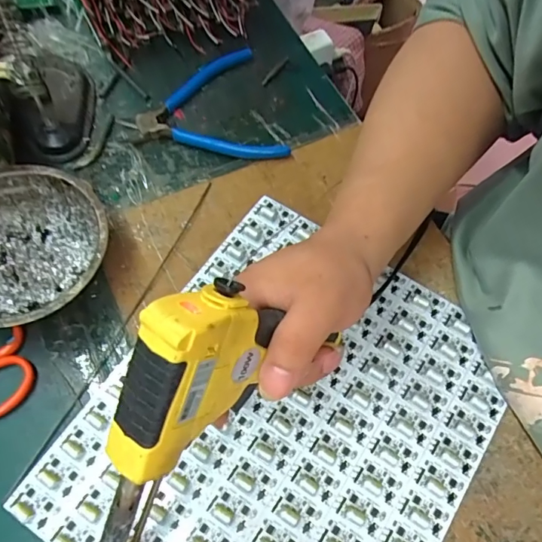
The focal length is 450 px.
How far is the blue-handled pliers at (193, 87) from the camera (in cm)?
40.3
